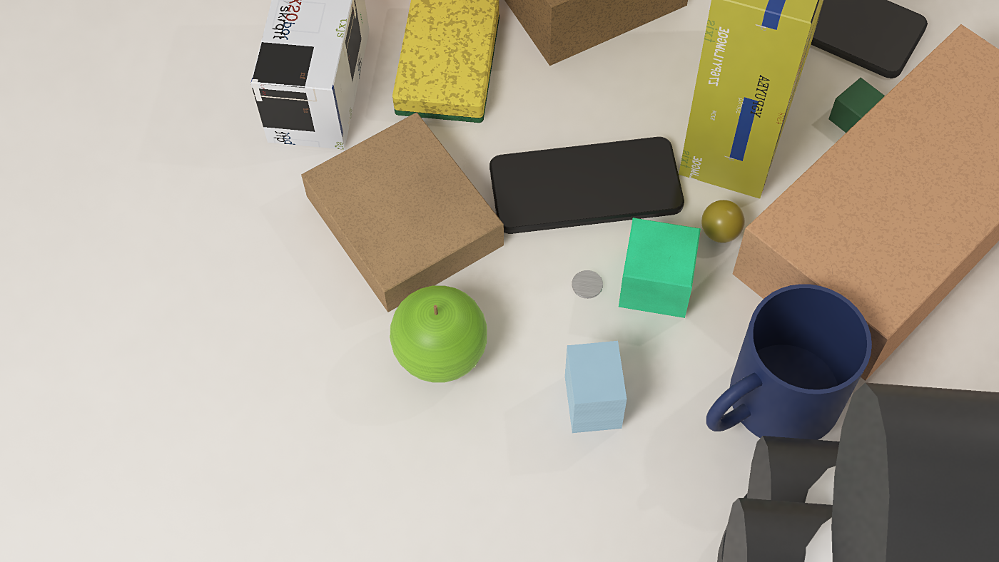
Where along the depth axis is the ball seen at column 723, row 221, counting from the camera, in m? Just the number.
1.002
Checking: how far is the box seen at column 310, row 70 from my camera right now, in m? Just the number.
1.011
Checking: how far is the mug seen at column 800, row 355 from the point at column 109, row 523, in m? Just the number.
0.497
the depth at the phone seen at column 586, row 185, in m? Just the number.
1.044
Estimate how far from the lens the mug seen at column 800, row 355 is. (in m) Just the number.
0.977
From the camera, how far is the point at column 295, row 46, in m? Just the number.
1.022
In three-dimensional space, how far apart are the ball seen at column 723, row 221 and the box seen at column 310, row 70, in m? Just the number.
0.325
